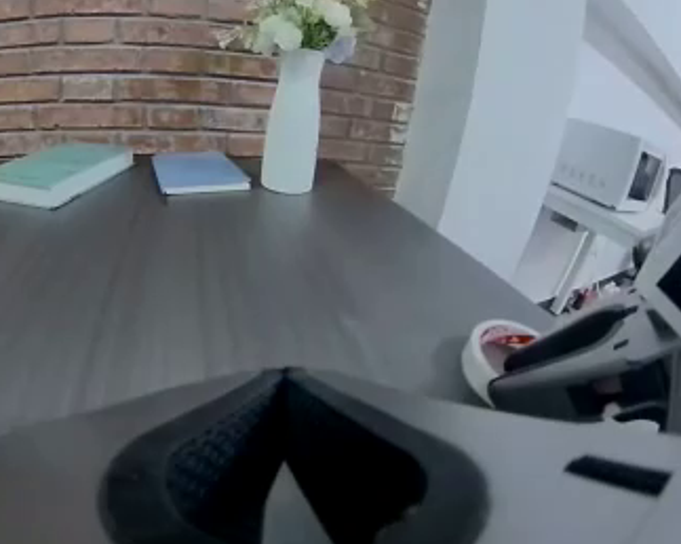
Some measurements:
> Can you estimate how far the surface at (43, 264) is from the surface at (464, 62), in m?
~0.826m
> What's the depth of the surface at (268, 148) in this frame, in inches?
~19.3in
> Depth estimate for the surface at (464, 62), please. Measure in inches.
~23.8in
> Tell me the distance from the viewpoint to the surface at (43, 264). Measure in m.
~0.231m
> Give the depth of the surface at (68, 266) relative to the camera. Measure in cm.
~24.2cm
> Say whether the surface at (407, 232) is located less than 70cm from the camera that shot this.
Yes
